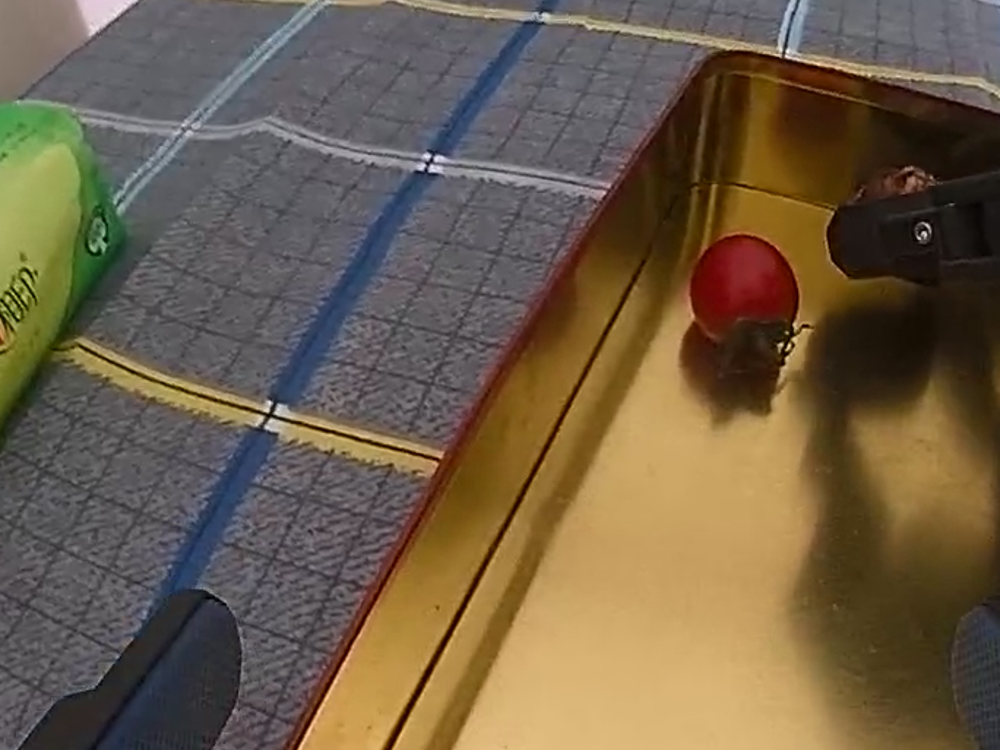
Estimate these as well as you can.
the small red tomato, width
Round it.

0.03 meters

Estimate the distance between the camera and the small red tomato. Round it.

0.21 meters

